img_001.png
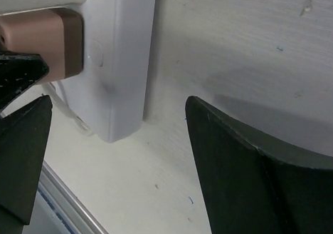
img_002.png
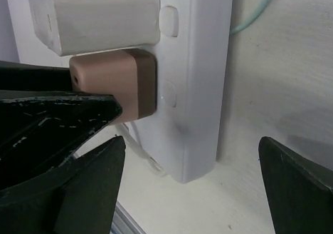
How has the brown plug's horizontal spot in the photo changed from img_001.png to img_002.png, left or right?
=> Right.
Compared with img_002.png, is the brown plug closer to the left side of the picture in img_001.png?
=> Yes.
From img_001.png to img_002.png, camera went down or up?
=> Up.
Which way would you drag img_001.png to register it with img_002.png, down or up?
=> Down.
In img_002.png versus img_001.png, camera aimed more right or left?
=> Left.
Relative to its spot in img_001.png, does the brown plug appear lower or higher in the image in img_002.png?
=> Lower.
